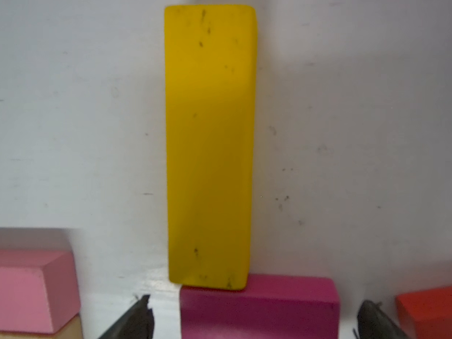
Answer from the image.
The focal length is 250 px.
Specify the displacement of the fingertips to the crosswise magenta block seen at (259, 335), resolved along the gripper's left-right, up-down and forward-back axes.
Answer: Left 0.000 m, then down 0.007 m, then back 0.002 m.
